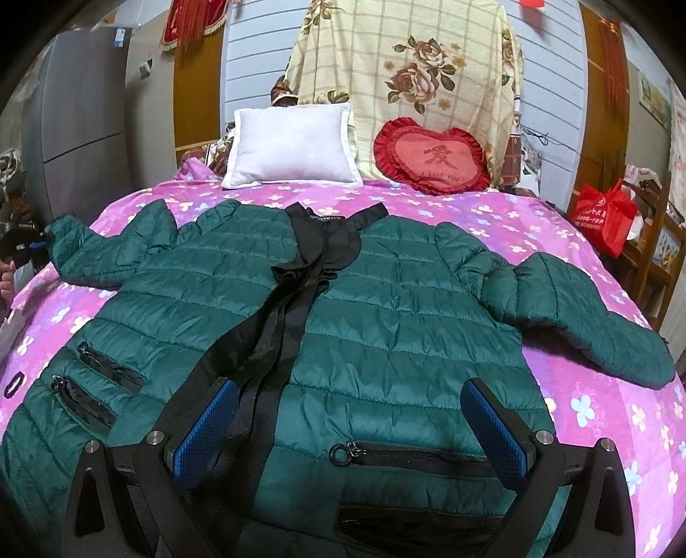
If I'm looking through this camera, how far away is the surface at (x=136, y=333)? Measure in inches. ~7.2 inches
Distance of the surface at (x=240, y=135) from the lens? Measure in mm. ~714 millimetres
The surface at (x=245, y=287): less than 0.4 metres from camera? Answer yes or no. yes
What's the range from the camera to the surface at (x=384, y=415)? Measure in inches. ~5.9 inches
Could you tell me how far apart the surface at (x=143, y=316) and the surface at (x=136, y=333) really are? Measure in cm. ~2.1 centimetres
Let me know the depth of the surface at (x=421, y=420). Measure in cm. ~14.8 centimetres
